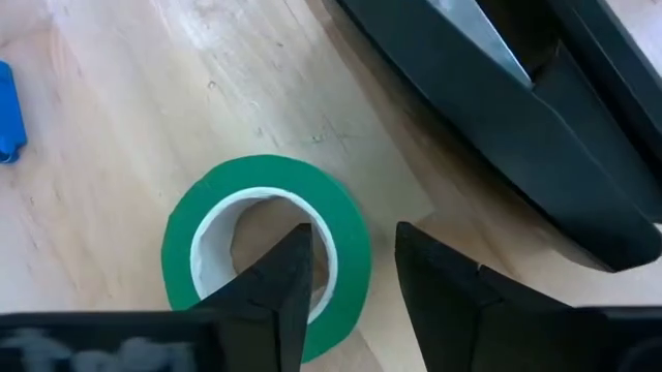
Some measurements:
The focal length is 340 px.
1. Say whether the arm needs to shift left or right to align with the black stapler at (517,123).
right
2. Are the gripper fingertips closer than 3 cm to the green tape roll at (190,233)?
no
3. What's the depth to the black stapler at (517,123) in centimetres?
8.9
